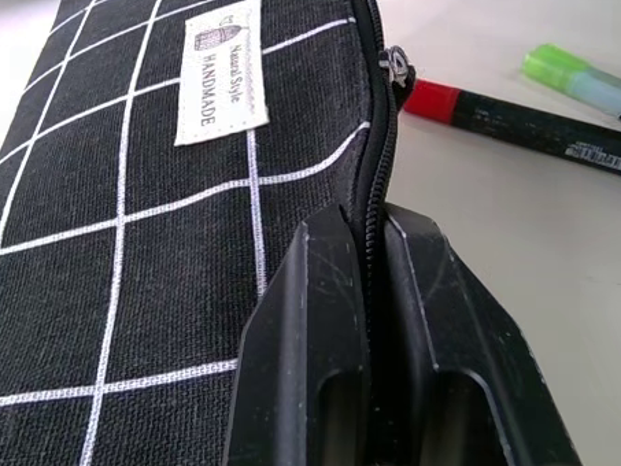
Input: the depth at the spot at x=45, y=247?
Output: approximately 14.0 centimeters
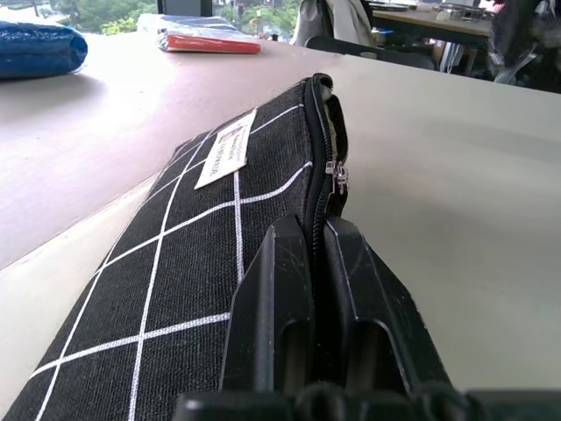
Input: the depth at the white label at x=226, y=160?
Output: approximately 15.8 centimeters
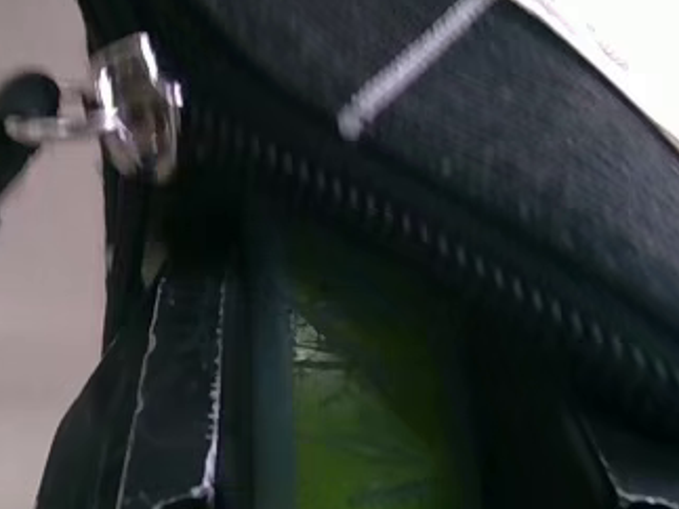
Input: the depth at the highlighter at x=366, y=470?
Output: approximately 8.2 centimeters
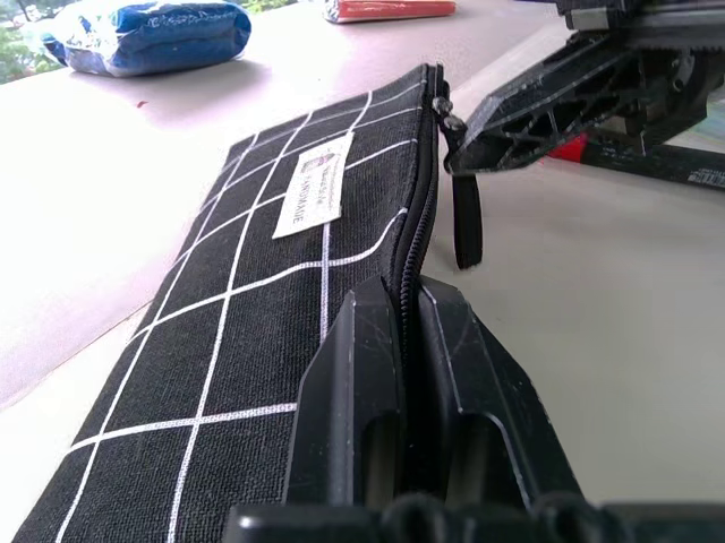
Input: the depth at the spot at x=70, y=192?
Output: approximately 26.7 centimeters
